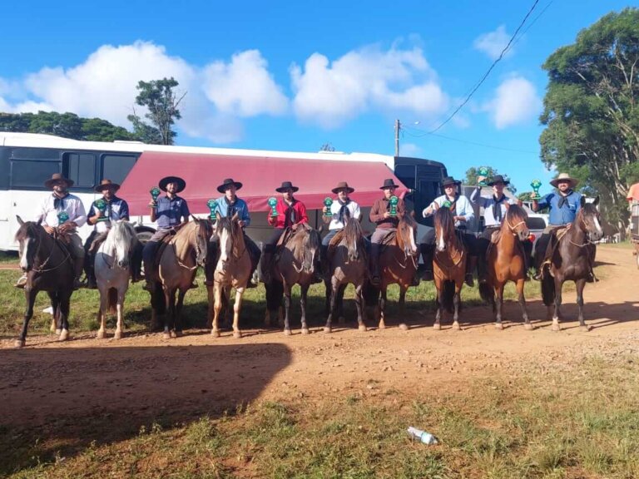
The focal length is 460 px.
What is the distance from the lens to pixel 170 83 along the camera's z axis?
36.0m

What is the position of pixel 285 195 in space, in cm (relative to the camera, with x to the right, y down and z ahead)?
(-69, -89, 929)

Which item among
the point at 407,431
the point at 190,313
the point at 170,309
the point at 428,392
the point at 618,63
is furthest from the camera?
the point at 618,63

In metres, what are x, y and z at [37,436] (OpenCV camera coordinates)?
(-2.45, 1.71, 3.96)

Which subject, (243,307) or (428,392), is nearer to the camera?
(428,392)

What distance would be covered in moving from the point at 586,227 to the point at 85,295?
10.8m

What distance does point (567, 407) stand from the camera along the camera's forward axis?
14.9 feet

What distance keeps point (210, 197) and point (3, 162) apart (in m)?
6.83

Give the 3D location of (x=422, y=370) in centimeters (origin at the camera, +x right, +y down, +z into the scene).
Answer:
(133, 170, 590)

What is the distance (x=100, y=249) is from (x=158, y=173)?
20.4 ft

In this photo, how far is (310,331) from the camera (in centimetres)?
877

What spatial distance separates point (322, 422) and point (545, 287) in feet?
24.4

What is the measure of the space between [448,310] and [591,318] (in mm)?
3074

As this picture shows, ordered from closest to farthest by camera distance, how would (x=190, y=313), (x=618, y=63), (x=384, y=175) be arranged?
(x=190, y=313)
(x=384, y=175)
(x=618, y=63)

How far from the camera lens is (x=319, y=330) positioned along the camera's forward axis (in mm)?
8875

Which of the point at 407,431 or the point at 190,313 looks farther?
the point at 190,313

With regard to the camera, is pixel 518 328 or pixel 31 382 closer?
pixel 31 382

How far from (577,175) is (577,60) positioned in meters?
7.68

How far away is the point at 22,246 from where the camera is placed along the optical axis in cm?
731

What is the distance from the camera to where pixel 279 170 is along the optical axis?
1500cm

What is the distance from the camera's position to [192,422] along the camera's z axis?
4.21 meters

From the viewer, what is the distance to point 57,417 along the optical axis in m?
4.36

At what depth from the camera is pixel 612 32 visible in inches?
1143
